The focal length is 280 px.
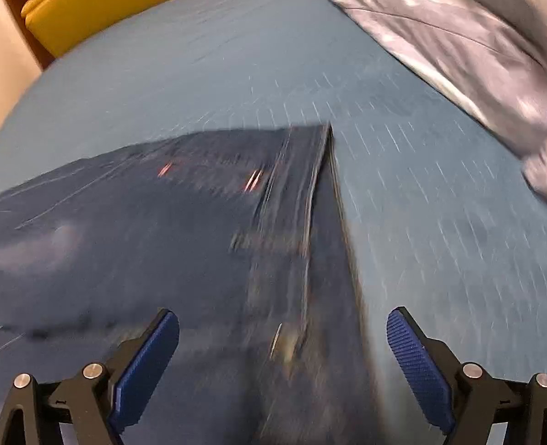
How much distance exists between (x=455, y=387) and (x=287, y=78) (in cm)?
39.1

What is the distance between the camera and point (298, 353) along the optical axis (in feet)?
0.553

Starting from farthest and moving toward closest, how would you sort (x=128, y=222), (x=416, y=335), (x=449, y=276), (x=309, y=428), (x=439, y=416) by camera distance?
(x=128, y=222), (x=449, y=276), (x=309, y=428), (x=416, y=335), (x=439, y=416)

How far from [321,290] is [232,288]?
6.4 centimetres

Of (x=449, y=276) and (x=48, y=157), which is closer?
(x=449, y=276)

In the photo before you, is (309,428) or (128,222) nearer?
(309,428)

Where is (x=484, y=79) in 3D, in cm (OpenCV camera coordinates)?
(25.7, -18.2, 24.5)

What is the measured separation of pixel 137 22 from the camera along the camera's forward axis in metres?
0.805

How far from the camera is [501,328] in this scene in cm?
15.9

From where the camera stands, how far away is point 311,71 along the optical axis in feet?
1.186

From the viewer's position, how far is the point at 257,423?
14.1 centimetres

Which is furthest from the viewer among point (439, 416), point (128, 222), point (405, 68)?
point (405, 68)

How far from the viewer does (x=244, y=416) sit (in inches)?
5.64

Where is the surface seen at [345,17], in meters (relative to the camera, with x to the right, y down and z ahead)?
(0.151, -0.452, 0.489)

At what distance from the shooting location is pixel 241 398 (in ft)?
0.496

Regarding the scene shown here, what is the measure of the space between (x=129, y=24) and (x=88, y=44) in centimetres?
22.4

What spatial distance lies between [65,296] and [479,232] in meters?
0.394

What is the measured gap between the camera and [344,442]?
130 mm

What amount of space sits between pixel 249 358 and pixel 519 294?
0.744ft

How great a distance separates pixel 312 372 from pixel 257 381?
3.5cm

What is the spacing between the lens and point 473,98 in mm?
279

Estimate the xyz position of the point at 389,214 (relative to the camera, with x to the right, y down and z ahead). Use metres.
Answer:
(0.098, -0.007, 0.227)

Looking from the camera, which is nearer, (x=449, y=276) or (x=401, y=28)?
(x=449, y=276)
